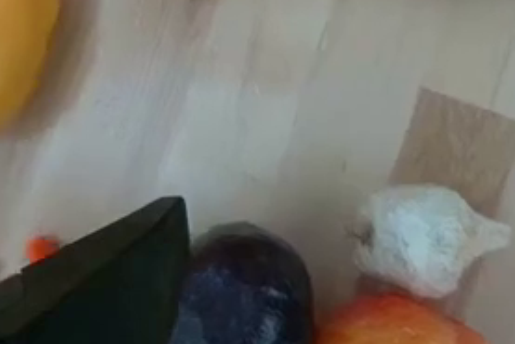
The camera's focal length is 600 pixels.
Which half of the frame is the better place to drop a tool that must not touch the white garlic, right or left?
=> Left
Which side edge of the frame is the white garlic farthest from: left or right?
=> Left
